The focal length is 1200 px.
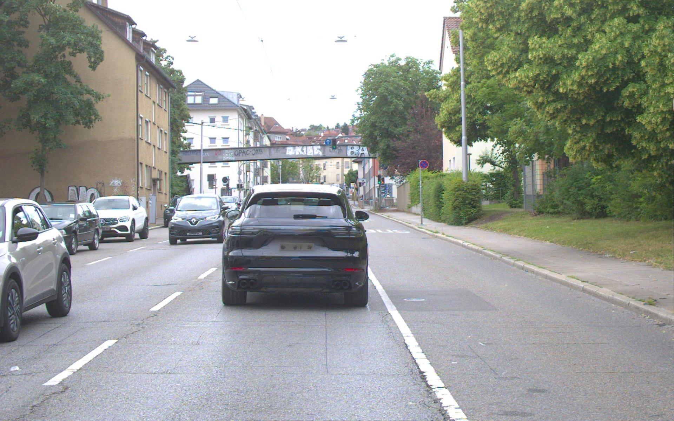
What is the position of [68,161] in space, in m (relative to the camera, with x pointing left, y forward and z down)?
(15.39, 69.50, -2.55)

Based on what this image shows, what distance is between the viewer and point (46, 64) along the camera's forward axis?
6524 cm

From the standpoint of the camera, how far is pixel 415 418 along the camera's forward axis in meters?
8.45

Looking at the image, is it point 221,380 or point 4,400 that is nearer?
point 4,400

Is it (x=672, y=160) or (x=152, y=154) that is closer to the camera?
(x=672, y=160)

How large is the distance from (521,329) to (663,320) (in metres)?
2.08

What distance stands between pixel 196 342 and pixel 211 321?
1.77 metres

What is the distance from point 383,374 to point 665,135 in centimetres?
1582

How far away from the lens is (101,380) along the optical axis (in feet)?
32.9

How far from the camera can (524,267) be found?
25.1 m

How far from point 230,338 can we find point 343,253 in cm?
265

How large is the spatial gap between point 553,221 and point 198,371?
3197cm

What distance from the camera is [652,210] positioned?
35201 millimetres

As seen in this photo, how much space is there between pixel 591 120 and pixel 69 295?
598 inches

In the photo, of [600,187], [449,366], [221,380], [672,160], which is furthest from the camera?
[600,187]

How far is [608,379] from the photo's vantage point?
399 inches

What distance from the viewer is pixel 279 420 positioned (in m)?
8.29

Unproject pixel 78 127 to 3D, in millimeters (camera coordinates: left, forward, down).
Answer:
(14840, 69512, -4526)

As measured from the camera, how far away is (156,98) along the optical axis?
73.9 meters

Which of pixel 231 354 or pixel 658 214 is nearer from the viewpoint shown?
pixel 231 354

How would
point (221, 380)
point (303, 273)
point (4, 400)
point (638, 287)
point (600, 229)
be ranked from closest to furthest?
1. point (4, 400)
2. point (221, 380)
3. point (303, 273)
4. point (638, 287)
5. point (600, 229)

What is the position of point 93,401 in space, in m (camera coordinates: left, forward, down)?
(1.79, 8.92, 1.44)

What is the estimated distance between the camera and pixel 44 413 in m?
8.59
